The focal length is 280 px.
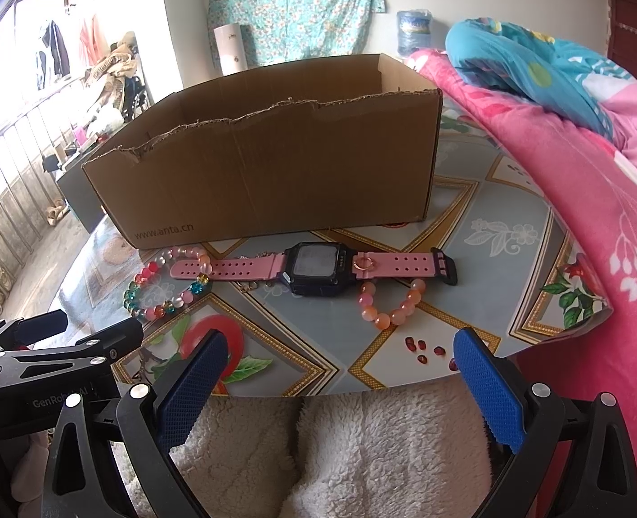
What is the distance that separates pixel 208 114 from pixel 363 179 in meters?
0.254

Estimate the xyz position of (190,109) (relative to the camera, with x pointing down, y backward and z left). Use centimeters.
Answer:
(-18.9, -28.8, 16.8)

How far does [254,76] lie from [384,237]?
0.809 feet

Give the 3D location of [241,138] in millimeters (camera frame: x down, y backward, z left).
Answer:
(-65, -137, 43)

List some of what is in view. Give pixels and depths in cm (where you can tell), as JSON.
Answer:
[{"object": "open cardboard box", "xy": [267, 177], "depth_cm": 15.8}, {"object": "pink blanket", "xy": [605, 231]}, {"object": "pink-strapped watch", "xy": [317, 267], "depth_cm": 16.2}, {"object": "multicoloured bead bracelet", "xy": [168, 285]}, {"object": "small orange bead bracelet", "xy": [391, 305]}]

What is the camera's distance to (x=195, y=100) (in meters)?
0.281

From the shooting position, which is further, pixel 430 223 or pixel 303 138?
pixel 430 223

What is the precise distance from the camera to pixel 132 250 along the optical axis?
0.224 m

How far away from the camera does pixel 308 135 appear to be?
0.447 ft

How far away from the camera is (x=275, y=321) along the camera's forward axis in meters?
0.152

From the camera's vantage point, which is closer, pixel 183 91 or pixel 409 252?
pixel 409 252

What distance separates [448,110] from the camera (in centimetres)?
29.1

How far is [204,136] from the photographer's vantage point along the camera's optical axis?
0.436 ft

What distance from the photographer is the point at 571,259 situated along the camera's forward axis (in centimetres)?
11.5

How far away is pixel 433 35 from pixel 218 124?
6.440ft

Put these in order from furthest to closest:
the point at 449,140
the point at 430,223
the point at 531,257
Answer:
the point at 449,140
the point at 430,223
the point at 531,257

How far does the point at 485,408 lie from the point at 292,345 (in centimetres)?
9.8

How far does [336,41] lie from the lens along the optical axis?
1427 mm
